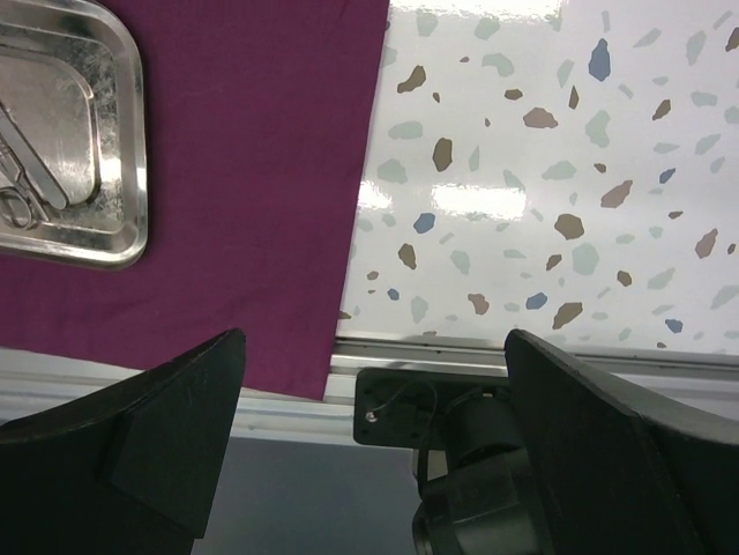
What's the depth to pixel (x=654, y=264)? I'd estimate 31.1 cm.
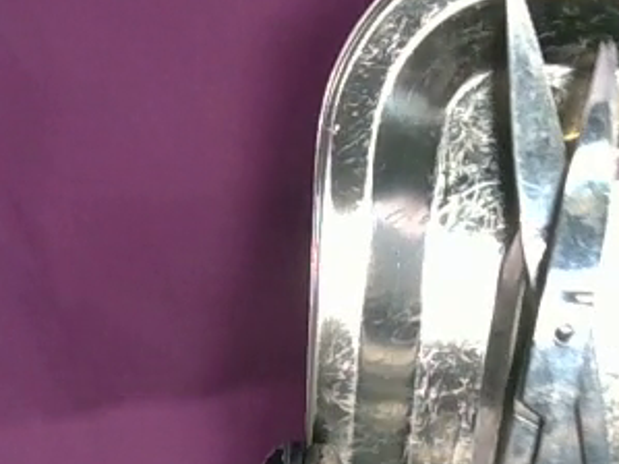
What's the depth to pixel (x=102, y=413)? I'd estimate 16.8 cm.
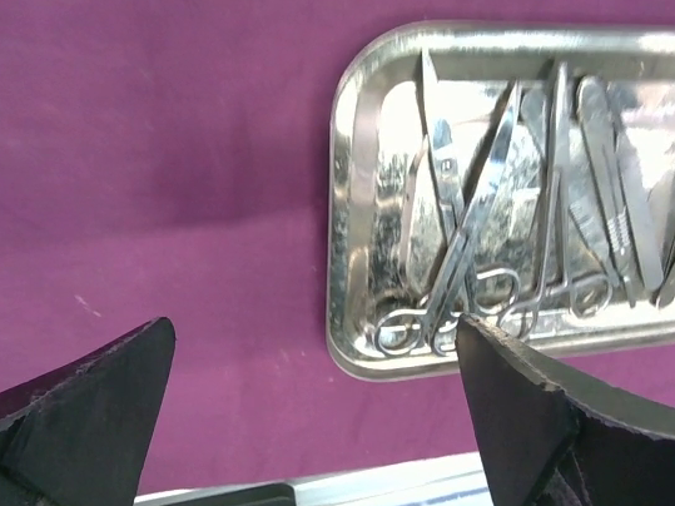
What's the depth to pixel (x=26, y=422)? I'd estimate 7.8 cm.
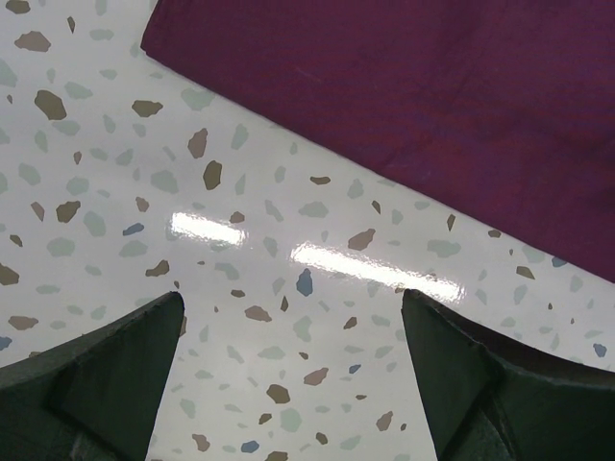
What's the depth to pixel (x=293, y=400)? I'd estimate 30.6 cm.
